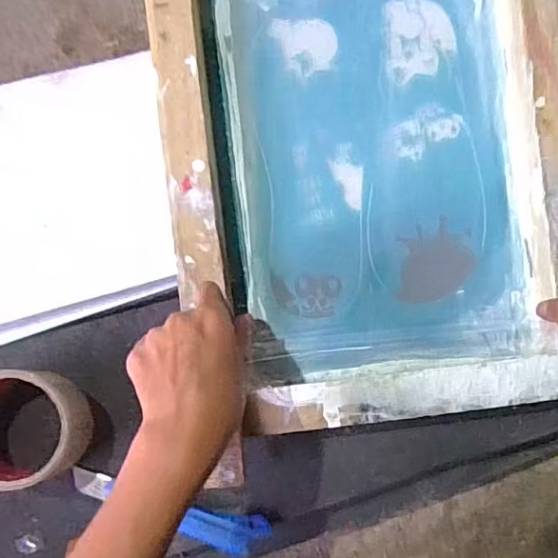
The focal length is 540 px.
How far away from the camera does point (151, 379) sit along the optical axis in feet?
1.050

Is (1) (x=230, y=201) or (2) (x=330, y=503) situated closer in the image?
(2) (x=330, y=503)

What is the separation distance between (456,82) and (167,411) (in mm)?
357

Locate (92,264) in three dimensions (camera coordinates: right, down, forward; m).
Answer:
(-0.176, -0.008, 0.547)

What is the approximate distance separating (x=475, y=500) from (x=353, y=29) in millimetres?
425

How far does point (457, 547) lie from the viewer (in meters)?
0.464

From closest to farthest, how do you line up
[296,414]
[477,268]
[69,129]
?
[296,414], [477,268], [69,129]

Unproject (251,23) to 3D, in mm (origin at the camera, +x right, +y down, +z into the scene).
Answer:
(-19, -204, 490)

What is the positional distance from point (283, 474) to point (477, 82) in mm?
360

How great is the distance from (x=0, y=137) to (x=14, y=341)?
168mm

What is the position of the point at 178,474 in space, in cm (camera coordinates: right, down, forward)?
(-5.2, 10.5, 28.0)

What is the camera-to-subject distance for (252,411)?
1.330 feet

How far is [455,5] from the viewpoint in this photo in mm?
478

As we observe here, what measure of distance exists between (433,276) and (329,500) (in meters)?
0.203

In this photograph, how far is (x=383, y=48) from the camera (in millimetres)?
479

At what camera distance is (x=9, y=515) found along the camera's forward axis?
1.376 ft

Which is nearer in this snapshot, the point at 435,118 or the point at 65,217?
the point at 435,118

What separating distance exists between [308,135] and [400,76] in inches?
3.57

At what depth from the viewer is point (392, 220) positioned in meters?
0.455

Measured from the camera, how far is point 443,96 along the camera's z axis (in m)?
0.469

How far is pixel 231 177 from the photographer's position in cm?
47.5

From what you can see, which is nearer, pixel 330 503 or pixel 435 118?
pixel 330 503

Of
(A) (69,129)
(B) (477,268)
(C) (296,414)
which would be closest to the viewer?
(C) (296,414)
